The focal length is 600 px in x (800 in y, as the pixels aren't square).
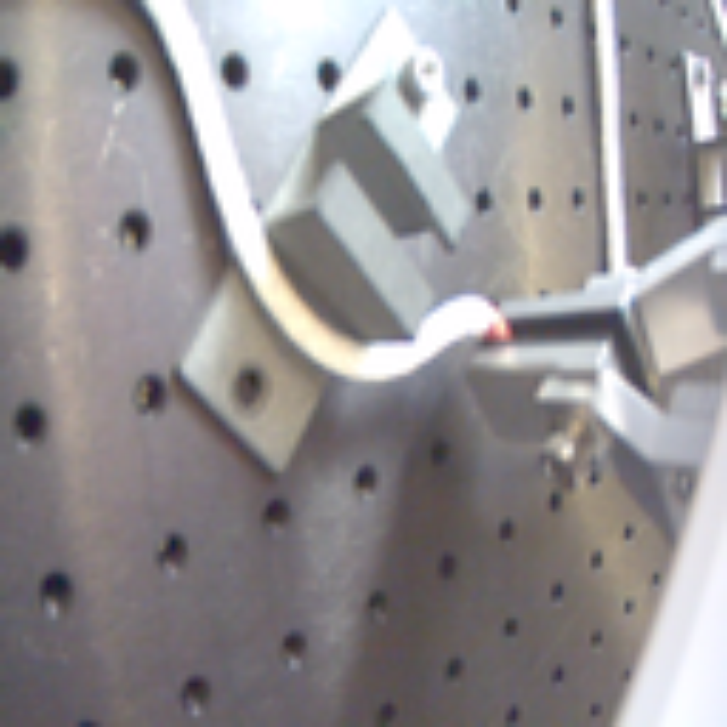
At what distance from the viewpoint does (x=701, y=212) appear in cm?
24.7

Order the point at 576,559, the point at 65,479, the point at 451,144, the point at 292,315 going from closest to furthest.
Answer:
the point at 65,479
the point at 292,315
the point at 451,144
the point at 576,559

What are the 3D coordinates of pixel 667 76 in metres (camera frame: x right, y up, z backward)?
(0.134, 0.099, -0.234)

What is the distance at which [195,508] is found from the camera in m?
0.114

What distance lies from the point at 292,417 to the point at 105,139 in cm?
5.6

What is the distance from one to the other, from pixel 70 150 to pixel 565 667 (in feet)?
0.618

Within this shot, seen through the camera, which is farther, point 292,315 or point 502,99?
point 502,99

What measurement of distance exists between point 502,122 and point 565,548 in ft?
0.342

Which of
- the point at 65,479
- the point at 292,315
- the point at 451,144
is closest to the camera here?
the point at 65,479

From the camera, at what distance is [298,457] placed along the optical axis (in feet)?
0.418

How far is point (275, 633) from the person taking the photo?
0.408 ft

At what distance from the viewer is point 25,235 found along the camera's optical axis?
3.69 inches

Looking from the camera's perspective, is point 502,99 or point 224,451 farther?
point 502,99

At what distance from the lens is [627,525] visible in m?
0.215

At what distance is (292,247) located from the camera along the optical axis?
0.369 ft

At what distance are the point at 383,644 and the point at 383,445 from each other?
3.8cm

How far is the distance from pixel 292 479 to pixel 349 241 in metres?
0.044

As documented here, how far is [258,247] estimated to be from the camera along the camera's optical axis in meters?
0.115

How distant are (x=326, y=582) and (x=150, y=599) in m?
0.041

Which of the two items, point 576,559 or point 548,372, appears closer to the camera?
point 548,372

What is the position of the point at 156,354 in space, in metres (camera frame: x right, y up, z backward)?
(-0.040, 0.002, -0.109)

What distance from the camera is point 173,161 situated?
110 mm

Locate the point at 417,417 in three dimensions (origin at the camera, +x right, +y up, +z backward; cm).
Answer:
(1.2, -0.9, -14.7)
